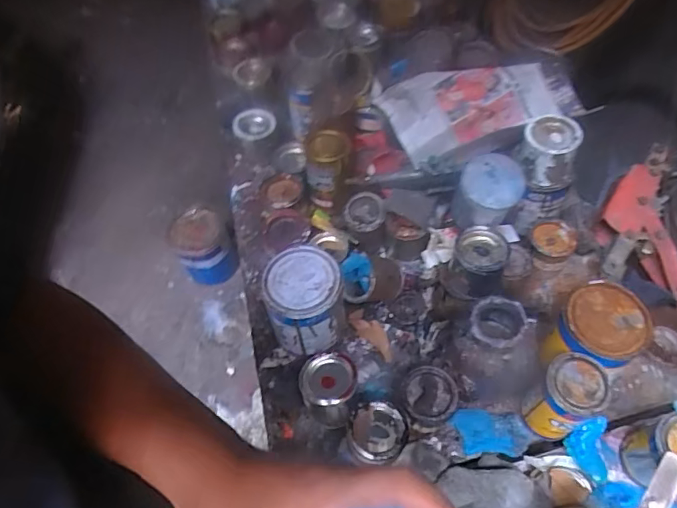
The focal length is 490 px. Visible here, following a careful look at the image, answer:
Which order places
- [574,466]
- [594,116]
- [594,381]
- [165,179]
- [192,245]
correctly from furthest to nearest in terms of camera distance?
1. [165,179]
2. [192,245]
3. [594,116]
4. [574,466]
5. [594,381]

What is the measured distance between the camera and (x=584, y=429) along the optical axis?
606mm

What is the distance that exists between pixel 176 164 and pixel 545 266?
4.671 ft

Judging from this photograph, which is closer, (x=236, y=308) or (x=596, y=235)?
(x=596, y=235)

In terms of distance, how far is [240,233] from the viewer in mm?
839

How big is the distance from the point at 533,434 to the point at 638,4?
0.843m

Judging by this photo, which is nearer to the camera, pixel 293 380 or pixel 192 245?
pixel 293 380

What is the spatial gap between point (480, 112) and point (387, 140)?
6.43 inches

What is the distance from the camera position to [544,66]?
0.707 metres

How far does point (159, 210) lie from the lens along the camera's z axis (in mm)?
1715

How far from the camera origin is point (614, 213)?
2.312 feet

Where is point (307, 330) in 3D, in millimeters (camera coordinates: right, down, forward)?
(-40, 98, 642)

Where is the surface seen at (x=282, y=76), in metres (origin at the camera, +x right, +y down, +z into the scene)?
(-0.097, -0.308, 0.866)

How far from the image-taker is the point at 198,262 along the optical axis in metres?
1.474

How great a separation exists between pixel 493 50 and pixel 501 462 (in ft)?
2.453

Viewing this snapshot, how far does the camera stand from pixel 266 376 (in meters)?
0.702

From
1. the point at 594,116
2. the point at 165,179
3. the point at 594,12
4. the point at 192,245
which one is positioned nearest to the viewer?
the point at 594,12

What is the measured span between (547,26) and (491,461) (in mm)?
892

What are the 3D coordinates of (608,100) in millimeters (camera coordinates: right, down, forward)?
(661, -376, 1168)

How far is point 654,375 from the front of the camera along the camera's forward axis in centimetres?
65.3

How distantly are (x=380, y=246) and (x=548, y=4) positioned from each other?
2.123 ft

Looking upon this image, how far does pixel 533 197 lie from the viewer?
0.693 m

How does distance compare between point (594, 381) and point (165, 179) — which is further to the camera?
point (165, 179)
